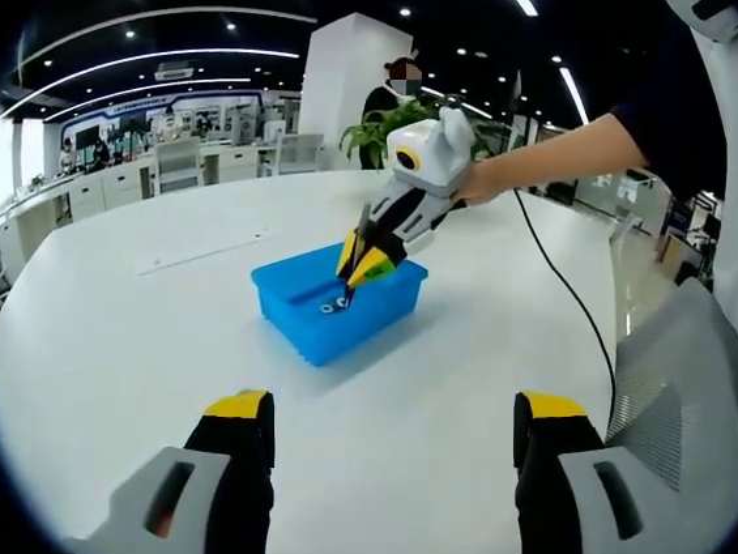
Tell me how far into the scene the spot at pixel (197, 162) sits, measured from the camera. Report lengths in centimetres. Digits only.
197.9
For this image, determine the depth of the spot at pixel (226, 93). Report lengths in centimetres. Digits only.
427.3
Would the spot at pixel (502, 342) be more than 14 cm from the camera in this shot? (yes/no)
yes
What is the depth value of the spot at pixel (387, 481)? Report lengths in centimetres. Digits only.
15.3
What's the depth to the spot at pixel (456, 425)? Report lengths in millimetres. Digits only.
196
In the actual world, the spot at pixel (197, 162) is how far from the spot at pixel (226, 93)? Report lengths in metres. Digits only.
3.920
